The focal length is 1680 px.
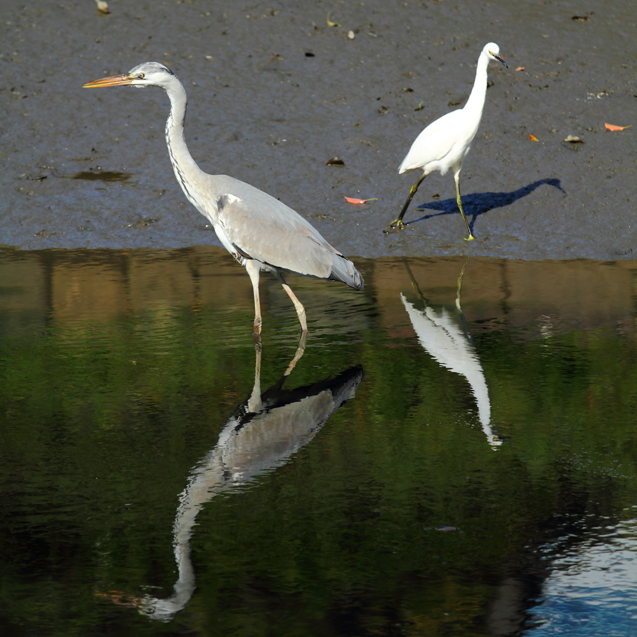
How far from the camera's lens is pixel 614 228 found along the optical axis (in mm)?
17625

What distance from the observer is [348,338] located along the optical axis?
1164 centimetres

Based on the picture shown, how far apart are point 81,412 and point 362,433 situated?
5.01ft

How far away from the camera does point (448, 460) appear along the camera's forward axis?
25.1ft

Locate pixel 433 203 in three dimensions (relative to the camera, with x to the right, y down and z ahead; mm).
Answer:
(1337, -1330, 19469)

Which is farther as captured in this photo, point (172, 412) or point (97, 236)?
point (97, 236)

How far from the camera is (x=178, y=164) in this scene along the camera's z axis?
1234 cm

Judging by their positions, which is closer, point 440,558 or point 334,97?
point 440,558

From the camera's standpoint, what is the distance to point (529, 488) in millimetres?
7074

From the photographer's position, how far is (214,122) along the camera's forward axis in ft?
71.3

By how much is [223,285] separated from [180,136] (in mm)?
2242

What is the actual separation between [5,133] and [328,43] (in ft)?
19.7

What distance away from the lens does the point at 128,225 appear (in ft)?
58.7

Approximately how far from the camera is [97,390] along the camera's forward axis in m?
9.42

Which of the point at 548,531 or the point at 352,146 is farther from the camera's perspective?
the point at 352,146

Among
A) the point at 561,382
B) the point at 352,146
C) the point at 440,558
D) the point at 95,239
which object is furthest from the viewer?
the point at 352,146

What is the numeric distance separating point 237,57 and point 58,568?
1924cm

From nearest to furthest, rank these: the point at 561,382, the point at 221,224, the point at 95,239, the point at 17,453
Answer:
the point at 17,453
the point at 561,382
the point at 221,224
the point at 95,239

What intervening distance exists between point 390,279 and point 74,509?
8514 millimetres

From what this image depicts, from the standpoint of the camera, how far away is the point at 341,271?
1168cm

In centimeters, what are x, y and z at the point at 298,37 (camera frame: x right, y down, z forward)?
(-30, -423, 2528)

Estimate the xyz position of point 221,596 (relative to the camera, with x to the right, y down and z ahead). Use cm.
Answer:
(-32, 91, 551)

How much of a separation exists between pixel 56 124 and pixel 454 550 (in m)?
16.3
